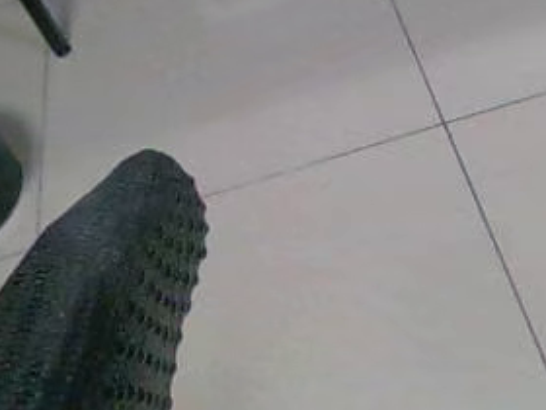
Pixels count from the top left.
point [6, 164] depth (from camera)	43.9 inches
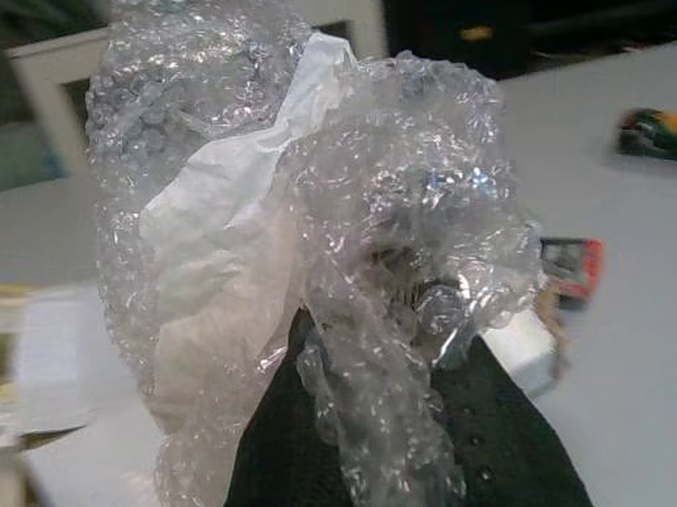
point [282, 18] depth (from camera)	5.5 inches
